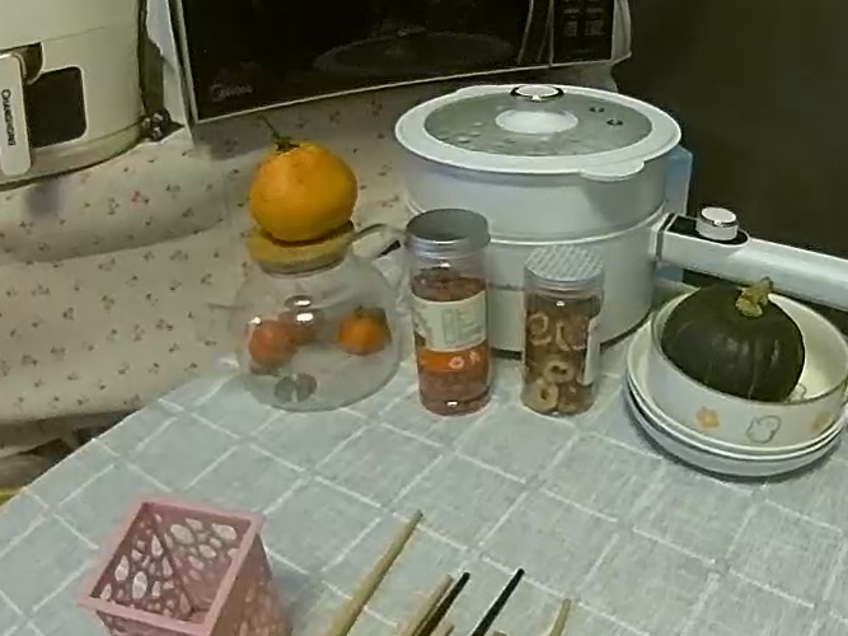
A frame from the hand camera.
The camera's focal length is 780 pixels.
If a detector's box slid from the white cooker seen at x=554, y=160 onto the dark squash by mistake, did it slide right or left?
right

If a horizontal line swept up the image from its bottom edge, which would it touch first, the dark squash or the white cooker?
the dark squash

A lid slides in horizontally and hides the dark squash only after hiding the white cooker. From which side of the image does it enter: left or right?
left

